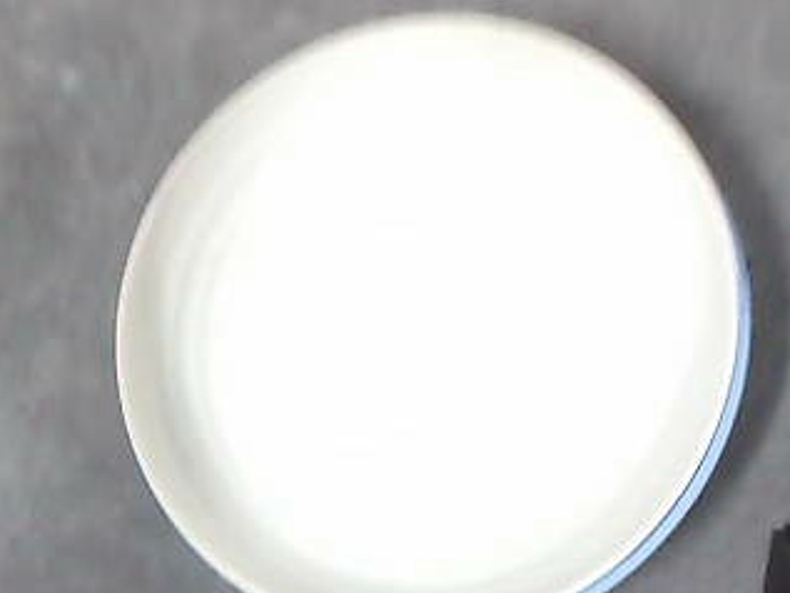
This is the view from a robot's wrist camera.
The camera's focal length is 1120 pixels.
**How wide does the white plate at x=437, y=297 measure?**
20cm

